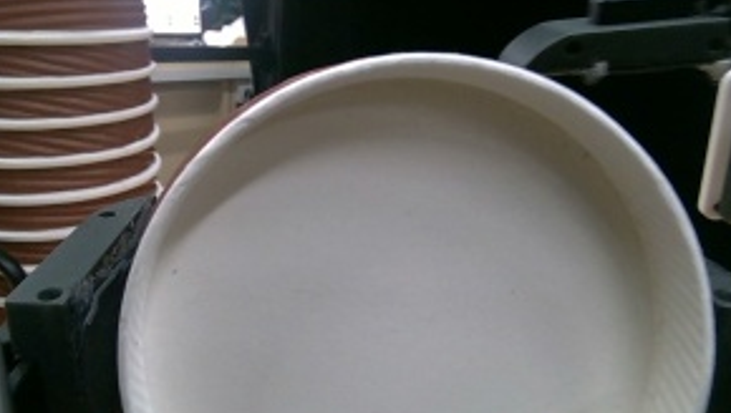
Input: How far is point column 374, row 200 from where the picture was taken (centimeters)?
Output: 8.0 centimeters, roughly.
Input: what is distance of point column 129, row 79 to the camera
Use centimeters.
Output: Somewhere near 19.6 centimeters.
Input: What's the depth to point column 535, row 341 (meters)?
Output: Roughly 0.082 meters.
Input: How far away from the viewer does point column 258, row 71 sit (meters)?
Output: Point column 258, row 71 sits about 1.569 meters away.
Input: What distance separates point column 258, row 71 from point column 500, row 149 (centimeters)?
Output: About 157.1 centimeters, straight-line.
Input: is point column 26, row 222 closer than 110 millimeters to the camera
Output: No
